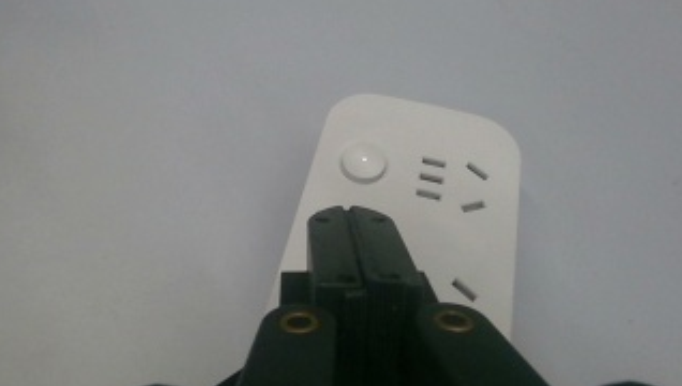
depth order the strip at pixel column 485, row 226 vs the point at column 63, row 114 - farther:
the point at column 63, row 114
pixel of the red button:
can't see any red button
the point at column 387, row 56 camera depth:
23 cm
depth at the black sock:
not visible
the round white button z-depth:
16 cm
viewer distance to the point at column 601, row 151:
21 cm
